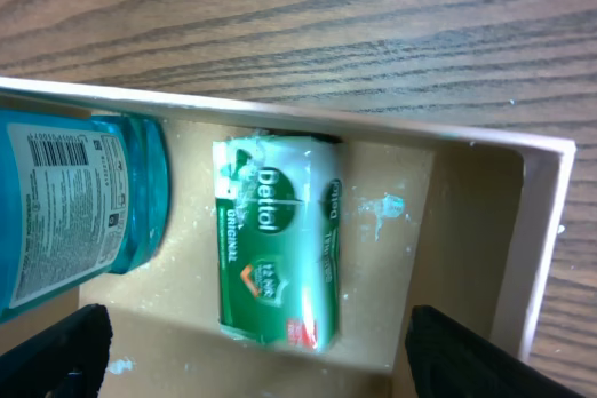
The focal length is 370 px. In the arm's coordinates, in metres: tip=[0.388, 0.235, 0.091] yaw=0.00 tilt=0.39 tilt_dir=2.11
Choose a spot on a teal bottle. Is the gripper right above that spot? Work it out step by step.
Teal bottle: pixel (31, 190)
Spot straight below the gripper: (283, 261)
Gap right in the image ≈ -0.069 m
Gap up in the image ≈ 0.032 m
Image right, in the arm's axes = (cos(yaw), sin(yaw)) = (cos(0.00), sin(0.00)) = (1.000, 0.000)
Image up, in the arm's axes = (-sin(yaw), cos(yaw)) = (0.000, 1.000)
Move = gap right × image right + gap up × image up = -0.069 × (1.000, 0.000) + 0.032 × (0.000, 1.000) = (-0.069, 0.032) m
New position = tip + move = (0.388, 0.235) + (-0.069, 0.032) = (0.319, 0.267) m
Length of the move = √((-0.069)² + 0.032²) = 0.076 m
Lined up (within 0.02 m)? 0.076 ≥ 0.02, so no
